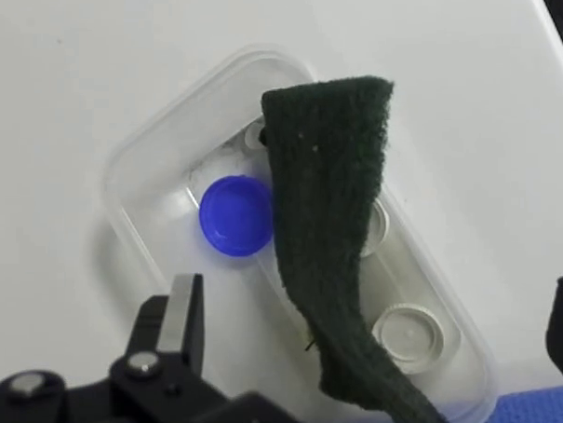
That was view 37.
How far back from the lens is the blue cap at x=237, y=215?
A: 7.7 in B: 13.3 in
B: 13.3 in
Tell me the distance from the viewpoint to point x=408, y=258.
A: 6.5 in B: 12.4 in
B: 12.4 in
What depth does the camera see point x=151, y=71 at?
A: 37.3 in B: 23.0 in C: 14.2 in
C: 14.2 in
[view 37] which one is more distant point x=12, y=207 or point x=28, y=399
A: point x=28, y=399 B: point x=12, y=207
B: point x=12, y=207
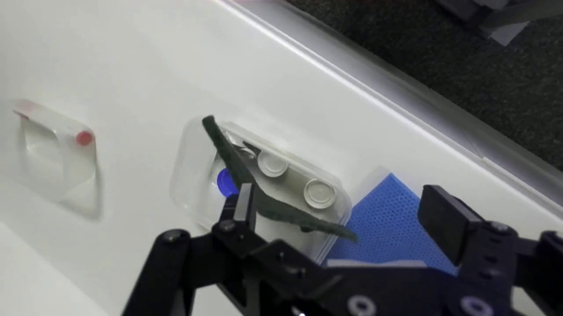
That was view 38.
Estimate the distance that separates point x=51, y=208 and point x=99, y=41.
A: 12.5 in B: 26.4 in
A: 12.5 in
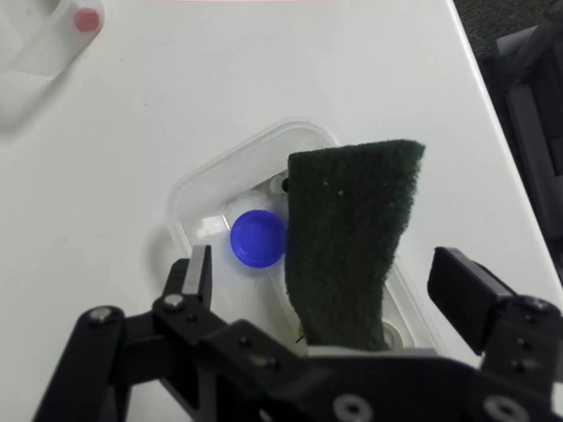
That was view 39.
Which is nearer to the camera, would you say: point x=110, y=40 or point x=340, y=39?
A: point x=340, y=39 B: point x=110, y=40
A: point x=340, y=39
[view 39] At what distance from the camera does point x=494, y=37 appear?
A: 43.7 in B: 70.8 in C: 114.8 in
A: 43.7 in
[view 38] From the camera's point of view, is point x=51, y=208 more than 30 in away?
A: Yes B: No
B: No
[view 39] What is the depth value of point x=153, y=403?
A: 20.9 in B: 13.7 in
B: 13.7 in
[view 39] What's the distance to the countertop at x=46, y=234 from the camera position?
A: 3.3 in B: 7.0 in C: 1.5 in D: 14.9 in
D: 14.9 in
